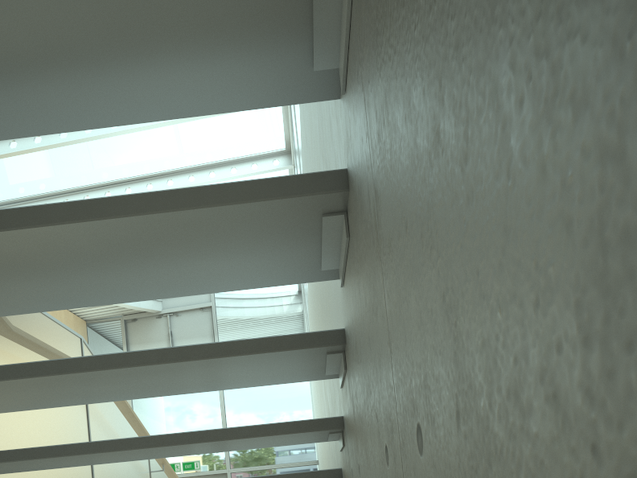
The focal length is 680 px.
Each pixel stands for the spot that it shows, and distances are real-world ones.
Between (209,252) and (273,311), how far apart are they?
44.4 ft

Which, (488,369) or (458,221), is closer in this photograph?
(488,369)

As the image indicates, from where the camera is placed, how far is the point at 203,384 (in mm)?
1950

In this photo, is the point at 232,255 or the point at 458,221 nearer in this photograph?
the point at 458,221

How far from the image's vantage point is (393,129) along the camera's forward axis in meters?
0.71

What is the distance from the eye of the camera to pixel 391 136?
0.73 metres

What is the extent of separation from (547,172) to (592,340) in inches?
3.1

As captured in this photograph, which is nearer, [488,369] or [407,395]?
[488,369]

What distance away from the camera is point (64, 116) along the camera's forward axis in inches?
48.7

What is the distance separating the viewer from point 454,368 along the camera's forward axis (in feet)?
1.59

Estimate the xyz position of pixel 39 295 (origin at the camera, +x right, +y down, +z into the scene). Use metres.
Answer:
(-0.63, 0.12, 1.56)

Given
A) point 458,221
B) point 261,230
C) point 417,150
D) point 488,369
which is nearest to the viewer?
point 488,369

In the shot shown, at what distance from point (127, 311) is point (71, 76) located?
14076 millimetres

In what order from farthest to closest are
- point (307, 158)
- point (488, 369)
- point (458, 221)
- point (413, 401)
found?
point (307, 158), point (413, 401), point (458, 221), point (488, 369)

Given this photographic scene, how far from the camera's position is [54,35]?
3.48 ft

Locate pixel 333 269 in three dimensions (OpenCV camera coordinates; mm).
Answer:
(34, 67, 1605)

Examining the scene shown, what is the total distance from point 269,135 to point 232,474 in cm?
720

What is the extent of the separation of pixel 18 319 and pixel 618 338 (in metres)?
3.65

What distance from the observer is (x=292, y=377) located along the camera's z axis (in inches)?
78.4

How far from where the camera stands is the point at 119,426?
4.92 meters

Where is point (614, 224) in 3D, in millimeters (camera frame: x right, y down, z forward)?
(96, -3, 242)

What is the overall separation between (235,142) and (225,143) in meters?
0.13

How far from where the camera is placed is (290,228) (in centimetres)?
137
